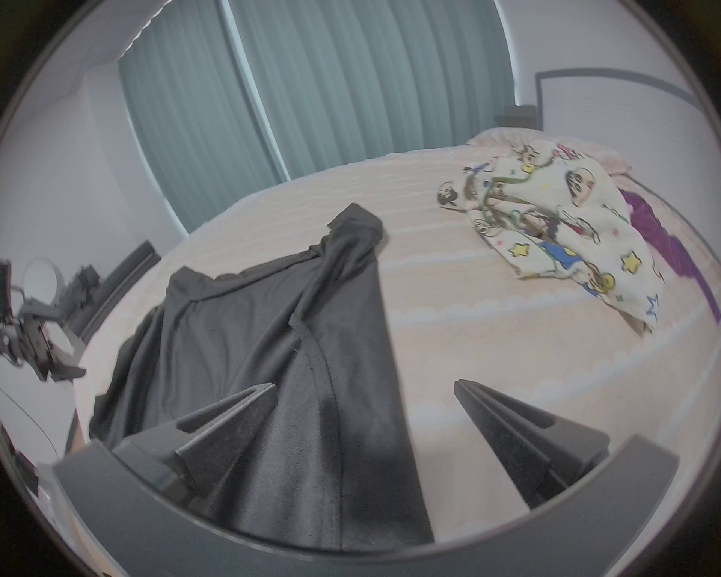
Is it point 272,266 or point 411,307 that's closer to the camera?
point 411,307
Need depth of point 412,134 from the camera.
1.087 m
Distance of point 224,288 from the lens?
0.261 m
Please tell me the depth of point 415,464 as seen from the camera.
0.081 m
